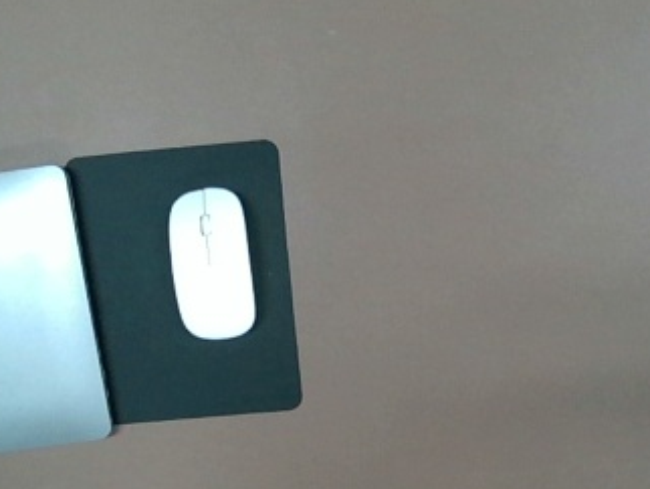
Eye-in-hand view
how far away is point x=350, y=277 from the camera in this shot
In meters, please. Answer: 0.604 m
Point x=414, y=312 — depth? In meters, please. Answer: 0.602 m
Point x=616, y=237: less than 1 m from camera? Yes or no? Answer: yes
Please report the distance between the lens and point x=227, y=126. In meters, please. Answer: 0.605 m
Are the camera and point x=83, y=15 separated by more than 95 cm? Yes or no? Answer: no
